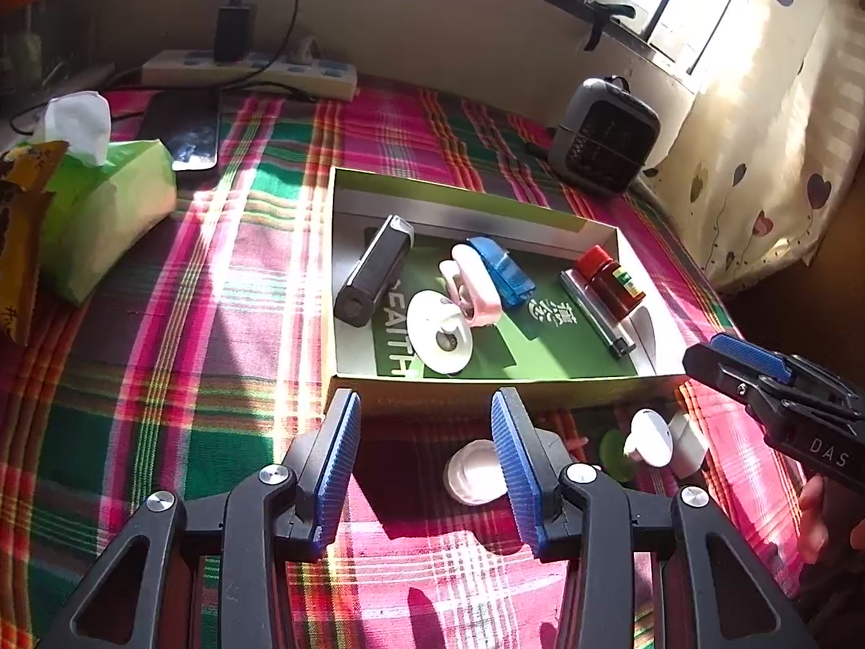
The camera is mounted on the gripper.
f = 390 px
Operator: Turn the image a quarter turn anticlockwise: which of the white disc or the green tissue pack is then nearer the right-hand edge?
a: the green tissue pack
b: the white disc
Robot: b
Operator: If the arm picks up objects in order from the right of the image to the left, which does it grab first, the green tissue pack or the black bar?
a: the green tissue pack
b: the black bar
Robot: b
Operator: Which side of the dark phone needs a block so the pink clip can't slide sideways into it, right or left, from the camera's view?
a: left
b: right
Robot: b
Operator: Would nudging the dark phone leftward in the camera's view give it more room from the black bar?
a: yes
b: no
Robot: a
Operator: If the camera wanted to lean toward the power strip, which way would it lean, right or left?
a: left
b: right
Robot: a
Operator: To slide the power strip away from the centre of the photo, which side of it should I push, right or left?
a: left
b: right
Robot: b
